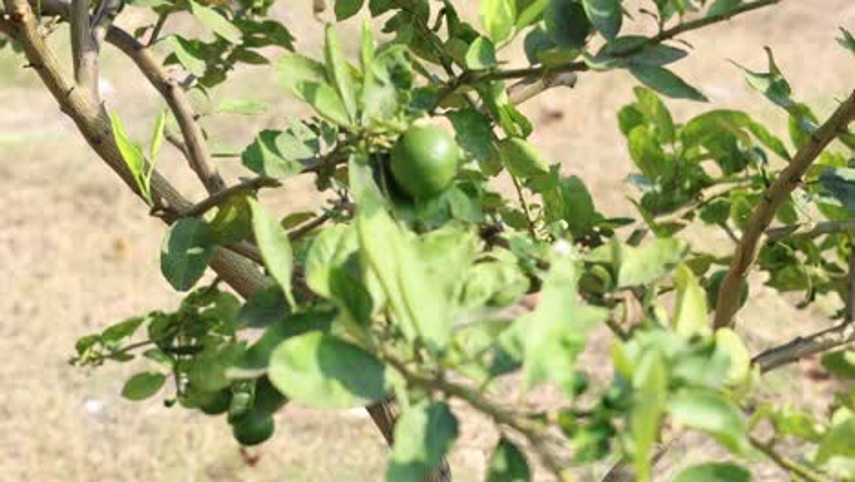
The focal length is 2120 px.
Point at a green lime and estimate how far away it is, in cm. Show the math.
Position in the image: (424, 161)
Opposite edges: (411, 196), (437, 128)
Apparent span = sqrt((437 - 411)^2 + (196 - 128)^2) = 73 px
True span ≈ 4.4 cm
Depth = focal length * true span / apparent span = 2120 * 4.4 / 73 = 127.8 cm
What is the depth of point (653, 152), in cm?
186.2
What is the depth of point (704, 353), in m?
1.119
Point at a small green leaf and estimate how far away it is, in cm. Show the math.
Position in the image: (326, 373)
Opposite edges: (271, 360), (384, 384)
Apparent span = sqrt((384 - 271)^2 + (384 - 360)^2) = 116 px
True span ≈ 6.3 cm
Depth = focal length * true span / apparent span = 2120 * 6.3 / 116 = 115.1 cm
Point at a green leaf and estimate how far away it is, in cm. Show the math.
Position in the image: (402, 278)
Opposite edges: (364, 207), (443, 347)
Apparent span = sqrt((443 - 364)^2 + (347 - 207)^2) = 161 px
True span ≈ 8.6 cm
Depth = focal length * true span / apparent span = 2120 * 8.6 / 161 = 113.2 cm
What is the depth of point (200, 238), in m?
1.572
